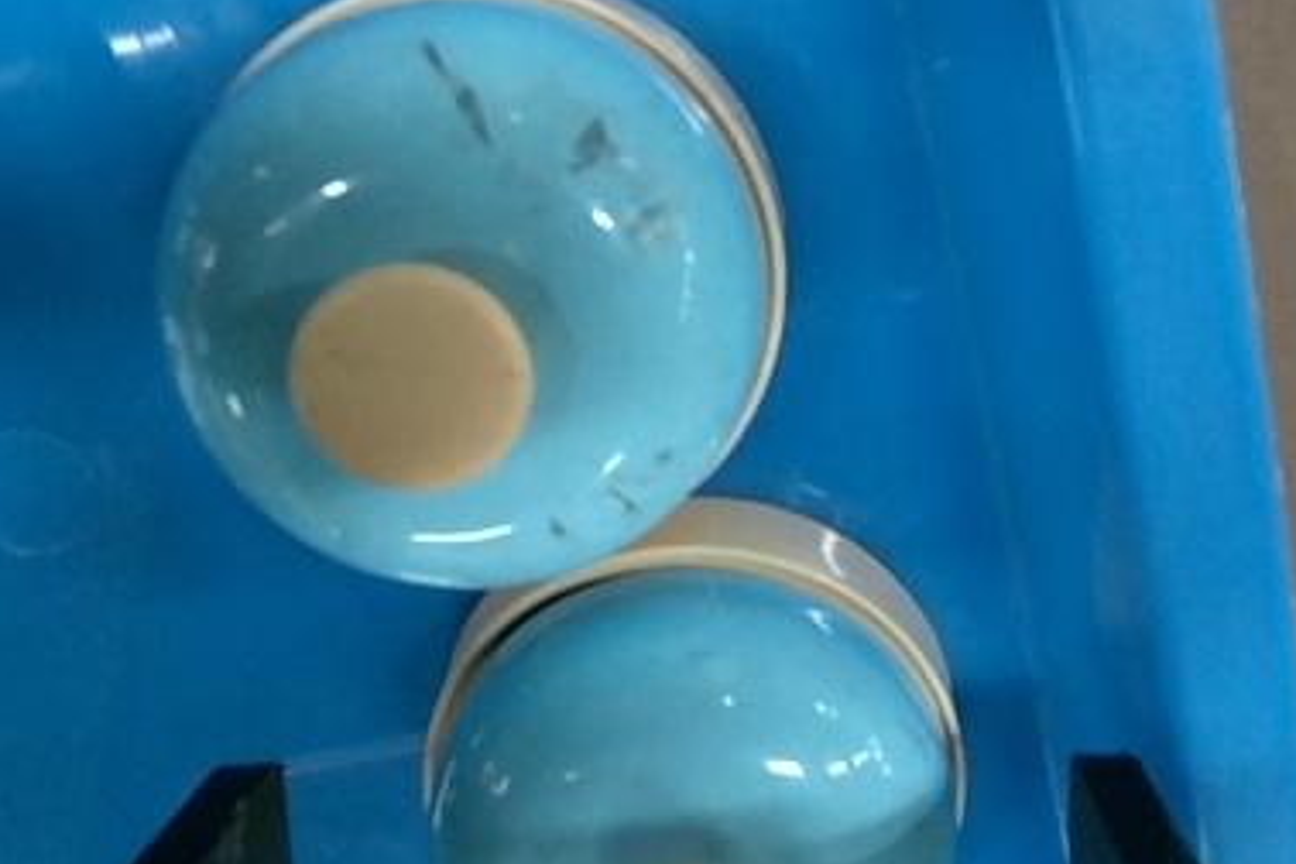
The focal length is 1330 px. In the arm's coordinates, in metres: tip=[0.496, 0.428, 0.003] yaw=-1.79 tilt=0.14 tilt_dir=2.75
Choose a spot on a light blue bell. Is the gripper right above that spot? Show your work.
Light blue bell: at (687, 776)
Going straight down, the gripper lands at: (678, 783)
Gap right in the image ≈ 0.003 m
Gap up in the image ≈ 0.021 m
Image right, in the arm's axes = (cos(yaw), sin(yaw)) = (cos(-1.79), sin(-1.79)) = (-0.217, -0.976)
Image up, in the arm's axes = (-sin(yaw), cos(yaw)) = (0.976, -0.217)
Move = gap right * image right + gap up * image up = 0.003 * (-0.217, -0.976) + 0.021 * (0.976, -0.217) = (0.020, -0.007) m
New position = tip + move = (0.496, 0.428) + (0.020, -0.007) = (0.516, 0.421) m
Length of the move = sqrt(0.020^2 + (-0.007)^2) = 0.021 m
Lined up (within 0.02 m)? 0.021 >= 0.02, so no
